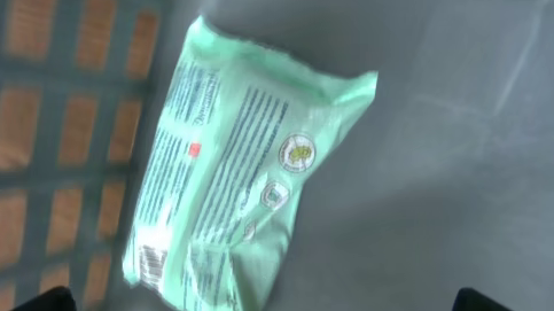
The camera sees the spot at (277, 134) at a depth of 13 cm.
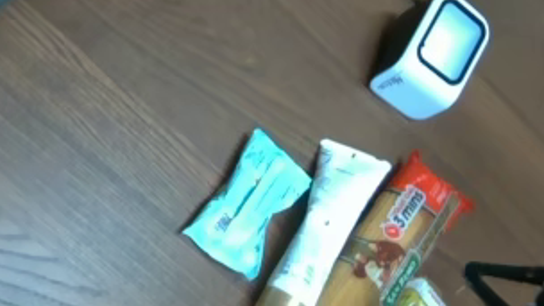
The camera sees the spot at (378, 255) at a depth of 61 cm.
